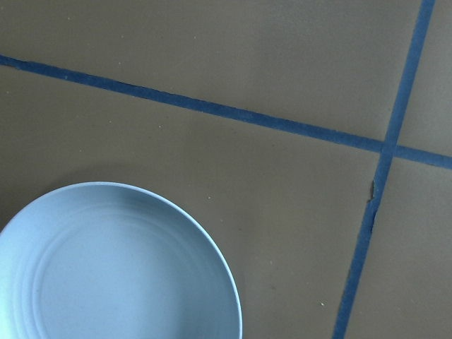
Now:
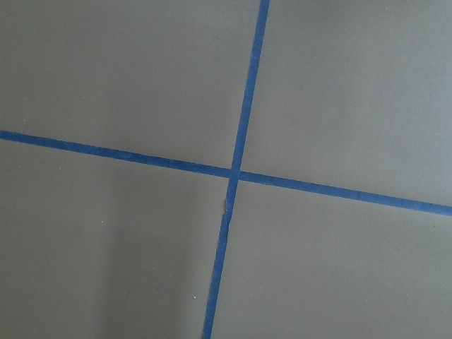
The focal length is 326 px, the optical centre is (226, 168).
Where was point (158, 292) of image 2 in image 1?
[275, 293]
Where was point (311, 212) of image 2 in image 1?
out of view
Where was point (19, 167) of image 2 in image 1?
[109, 122]
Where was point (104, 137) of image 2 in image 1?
[218, 90]
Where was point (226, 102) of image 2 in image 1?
[385, 51]
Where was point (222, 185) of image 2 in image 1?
[371, 162]
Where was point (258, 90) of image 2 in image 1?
[430, 38]
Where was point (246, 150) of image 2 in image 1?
[408, 118]
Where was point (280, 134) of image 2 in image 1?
out of view
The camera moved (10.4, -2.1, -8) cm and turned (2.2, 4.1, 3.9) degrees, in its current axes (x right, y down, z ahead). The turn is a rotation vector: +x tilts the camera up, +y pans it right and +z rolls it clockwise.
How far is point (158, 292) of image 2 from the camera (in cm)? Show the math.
Same point in image 1: (275, 293)
Lens distortion: small
Corrected for the turn = (275, 293) rotated by (-2.2, -4.1, -3.9) degrees = (261, 303)
Parallax in x = 261 - 158 = 103 px
Pixels from centre = 261 - 226 = 35 px
Depth = (focal length * move right - pixels from centre * move ahead) / parallax = (326 * 10.4 - 35 * (-8)) / 103 = (3390.4 - (-280)) / 103 = 3670.4 / 103 = 35.6 cm
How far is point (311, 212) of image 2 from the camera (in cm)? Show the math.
Same point in image 1: out of view, so can't triangulate
Depth by eye ≈ 35.6 cm
